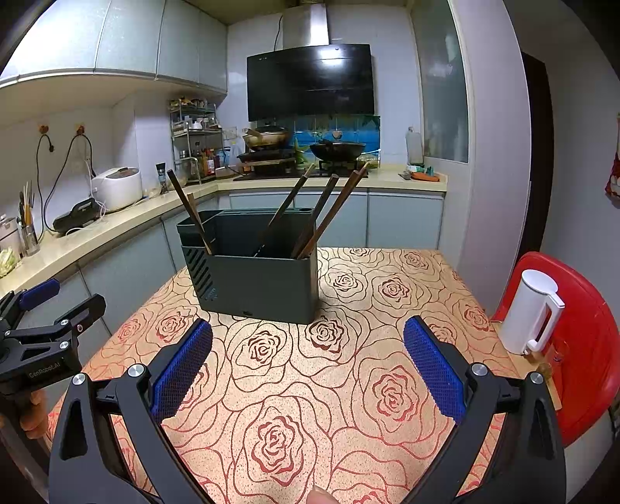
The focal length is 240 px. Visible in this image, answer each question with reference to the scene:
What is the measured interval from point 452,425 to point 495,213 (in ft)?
2.845

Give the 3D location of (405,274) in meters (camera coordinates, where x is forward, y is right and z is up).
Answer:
(0.474, 0.206, -0.043)

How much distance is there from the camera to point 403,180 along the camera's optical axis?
3.465 feet

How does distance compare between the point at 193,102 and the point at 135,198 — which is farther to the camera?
the point at 193,102

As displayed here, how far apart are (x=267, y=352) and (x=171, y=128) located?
5.056 feet

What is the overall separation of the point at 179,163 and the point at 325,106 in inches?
39.83

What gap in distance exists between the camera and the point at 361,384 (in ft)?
0.823

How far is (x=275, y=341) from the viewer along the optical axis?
32.7cm

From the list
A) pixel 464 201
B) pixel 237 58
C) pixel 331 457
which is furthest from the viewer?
pixel 237 58

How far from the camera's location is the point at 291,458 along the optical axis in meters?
0.168

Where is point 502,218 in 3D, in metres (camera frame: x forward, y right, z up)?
(0.713, 0.782, 0.142)

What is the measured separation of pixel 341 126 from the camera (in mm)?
1444

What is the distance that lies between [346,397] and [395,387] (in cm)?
6.1

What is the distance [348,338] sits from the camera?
32.5 centimetres

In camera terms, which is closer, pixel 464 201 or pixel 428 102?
pixel 464 201

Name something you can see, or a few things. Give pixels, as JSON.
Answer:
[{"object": "white kettle", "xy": [530, 314]}, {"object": "red chair", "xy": [585, 348]}]

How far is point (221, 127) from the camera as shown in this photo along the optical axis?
62.41 inches

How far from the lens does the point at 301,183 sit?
0.301 m
